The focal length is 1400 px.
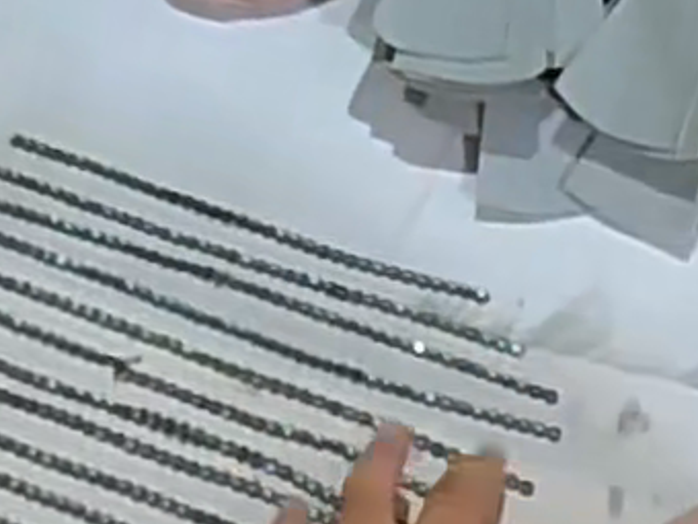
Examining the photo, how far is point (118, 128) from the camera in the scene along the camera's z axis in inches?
22.29

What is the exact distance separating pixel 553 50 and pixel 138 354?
18.5 cm

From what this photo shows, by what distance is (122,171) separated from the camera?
559mm

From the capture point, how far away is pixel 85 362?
0.522 metres

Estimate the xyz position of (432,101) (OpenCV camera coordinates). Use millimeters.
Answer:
(32, -62, 549)

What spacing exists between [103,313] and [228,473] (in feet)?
0.255

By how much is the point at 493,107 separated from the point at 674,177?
75 millimetres

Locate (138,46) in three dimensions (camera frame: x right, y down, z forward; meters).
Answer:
(-0.084, -0.087, 0.580)

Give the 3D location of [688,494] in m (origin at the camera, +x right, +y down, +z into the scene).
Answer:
(0.116, 0.080, 0.479)

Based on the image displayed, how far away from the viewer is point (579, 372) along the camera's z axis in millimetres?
501

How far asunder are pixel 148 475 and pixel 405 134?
157 millimetres

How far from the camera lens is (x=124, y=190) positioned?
555 mm

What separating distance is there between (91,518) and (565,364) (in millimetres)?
168

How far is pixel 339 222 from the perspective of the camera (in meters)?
0.539

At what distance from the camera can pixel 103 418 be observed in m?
0.514

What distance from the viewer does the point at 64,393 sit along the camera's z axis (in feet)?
1.702

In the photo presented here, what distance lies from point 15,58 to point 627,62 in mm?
245

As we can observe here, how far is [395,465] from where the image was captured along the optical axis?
0.446 meters
